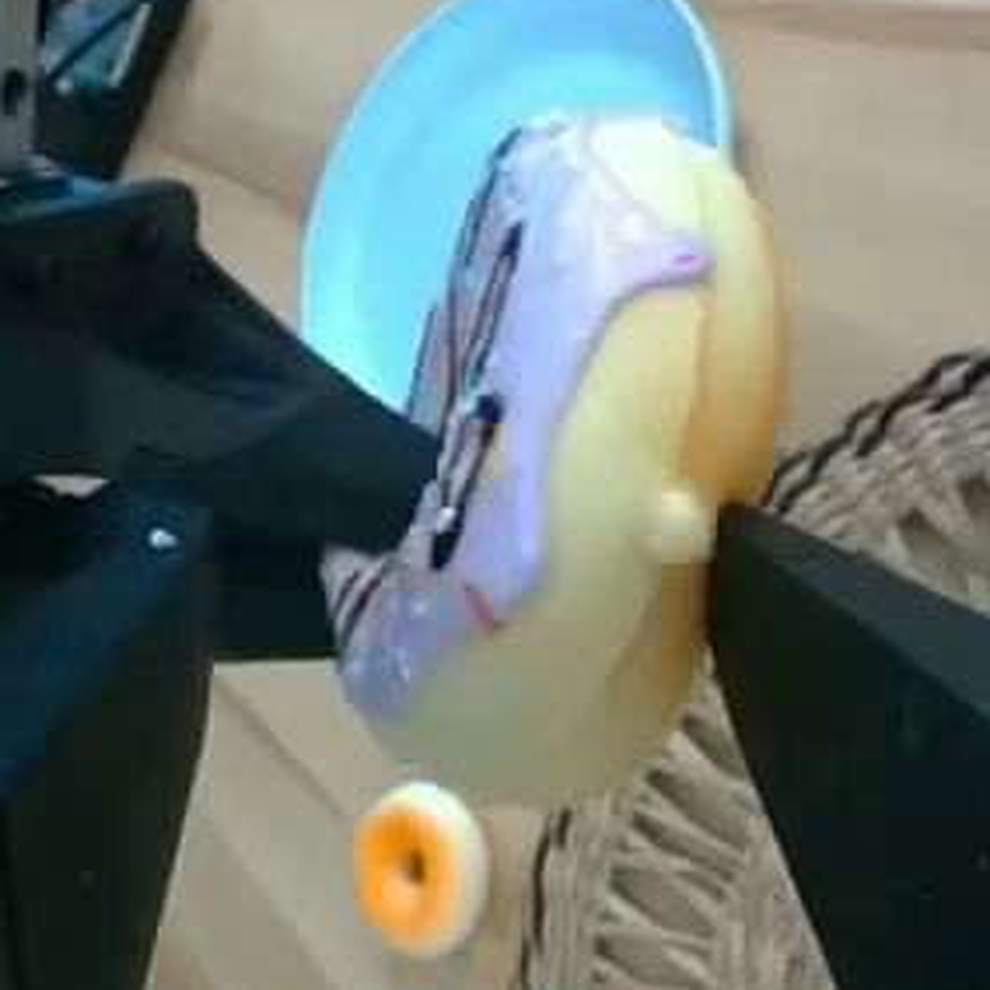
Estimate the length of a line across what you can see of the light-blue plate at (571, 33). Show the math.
True size ≈ 17.8 cm
Edges: (303, 293), (685, 4)
Apparent size = √((685 - 303)² + (293 - 4)²) = 479 px
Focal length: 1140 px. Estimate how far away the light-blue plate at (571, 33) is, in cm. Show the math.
Distance from the camera = focal length · true size / apparent size = 1140 · 17.8 / 479 = 42.4 cm
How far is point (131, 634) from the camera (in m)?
0.078
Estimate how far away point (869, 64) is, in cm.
31.4
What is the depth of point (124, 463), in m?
0.135
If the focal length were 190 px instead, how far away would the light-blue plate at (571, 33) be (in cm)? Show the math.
Distance from the camera = focal length · true size / apparent size = 190 · 17.8 / 479 = 7.1 cm
